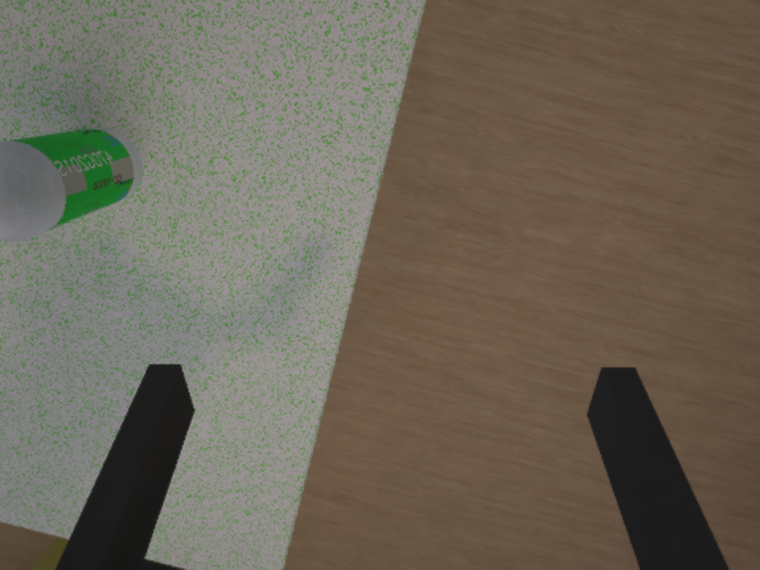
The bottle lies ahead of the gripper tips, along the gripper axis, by 16.4 cm.
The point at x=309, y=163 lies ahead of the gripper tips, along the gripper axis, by 28.0 cm.
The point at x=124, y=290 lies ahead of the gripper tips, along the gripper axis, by 25.6 cm.
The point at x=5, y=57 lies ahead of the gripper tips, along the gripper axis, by 31.3 cm.
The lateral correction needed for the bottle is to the left.
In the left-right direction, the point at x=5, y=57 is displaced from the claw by 27.4 cm to the left.
